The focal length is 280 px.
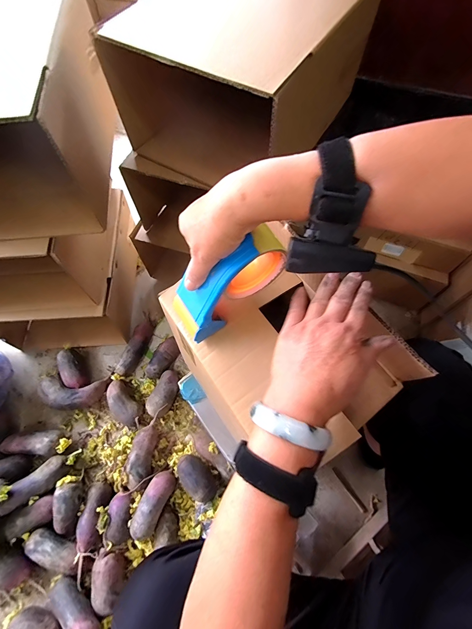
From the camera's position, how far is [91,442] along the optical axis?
2.341 feet

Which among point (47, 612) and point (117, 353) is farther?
point (117, 353)

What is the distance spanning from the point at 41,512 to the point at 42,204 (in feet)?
2.117

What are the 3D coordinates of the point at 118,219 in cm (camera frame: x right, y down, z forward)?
(-33.5, -27.2, 79.5)

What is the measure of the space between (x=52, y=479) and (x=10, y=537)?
12.7cm

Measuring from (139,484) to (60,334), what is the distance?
0.496m

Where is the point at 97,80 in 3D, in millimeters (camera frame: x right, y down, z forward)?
(-256, -432, 514)

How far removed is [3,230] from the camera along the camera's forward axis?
50.8 cm

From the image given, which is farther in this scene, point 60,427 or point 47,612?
point 60,427

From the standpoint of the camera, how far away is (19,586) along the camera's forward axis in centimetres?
57.8

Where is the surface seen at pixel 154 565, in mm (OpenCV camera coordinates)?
(-93, 284, 315)

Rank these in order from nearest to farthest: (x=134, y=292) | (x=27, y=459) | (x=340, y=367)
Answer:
1. (x=340, y=367)
2. (x=27, y=459)
3. (x=134, y=292)

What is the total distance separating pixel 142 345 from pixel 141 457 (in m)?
0.286

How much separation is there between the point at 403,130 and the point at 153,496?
28.53 inches

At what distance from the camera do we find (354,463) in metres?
0.681

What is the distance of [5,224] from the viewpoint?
0.516 metres

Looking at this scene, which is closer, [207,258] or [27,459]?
[207,258]

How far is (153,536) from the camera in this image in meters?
0.602

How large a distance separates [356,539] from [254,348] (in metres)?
0.574

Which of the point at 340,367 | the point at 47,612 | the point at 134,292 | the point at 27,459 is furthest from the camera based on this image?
the point at 134,292

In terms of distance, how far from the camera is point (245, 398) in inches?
13.52

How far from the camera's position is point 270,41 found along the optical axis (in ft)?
2.013

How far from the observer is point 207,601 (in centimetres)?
18.6
